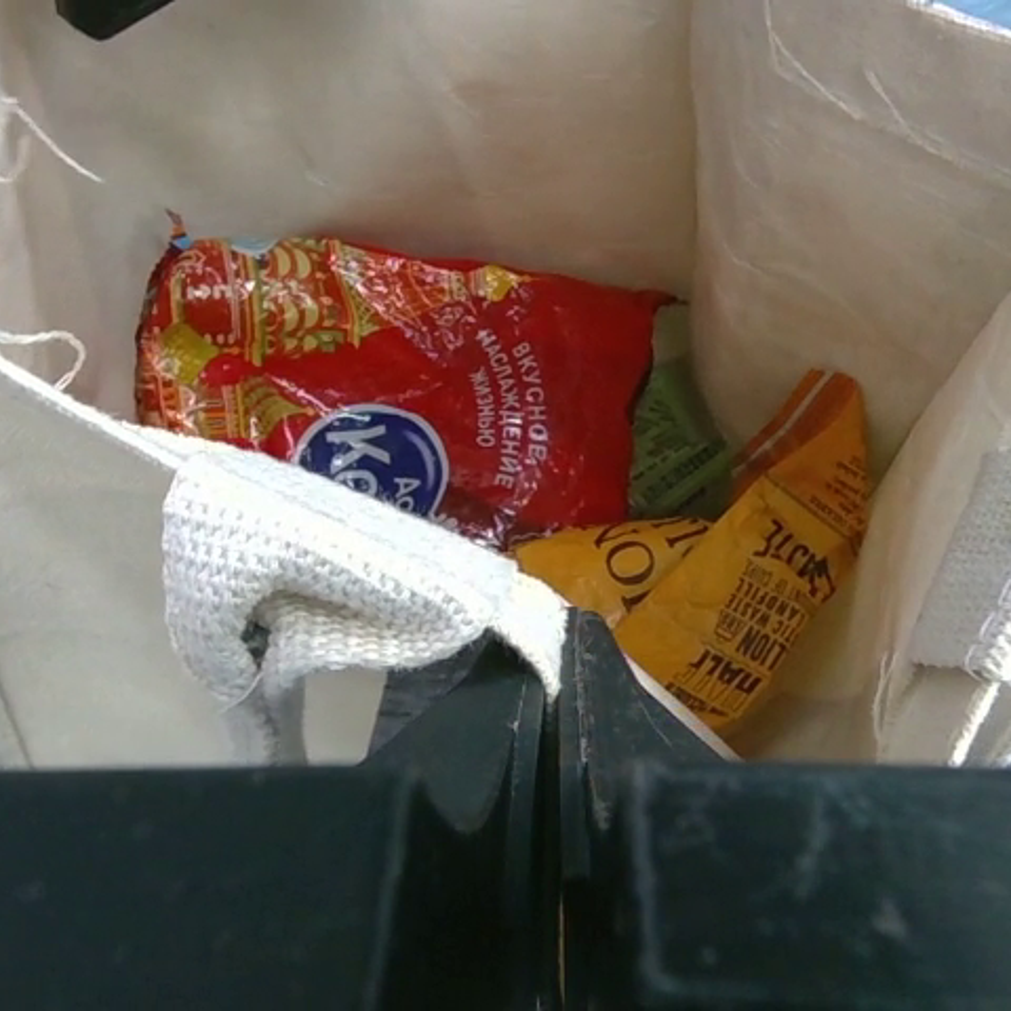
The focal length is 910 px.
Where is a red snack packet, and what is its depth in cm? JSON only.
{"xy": [430, 378], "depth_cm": 35.7}
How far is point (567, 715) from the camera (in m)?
0.095
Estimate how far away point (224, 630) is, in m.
0.105
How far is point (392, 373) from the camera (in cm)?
35.5
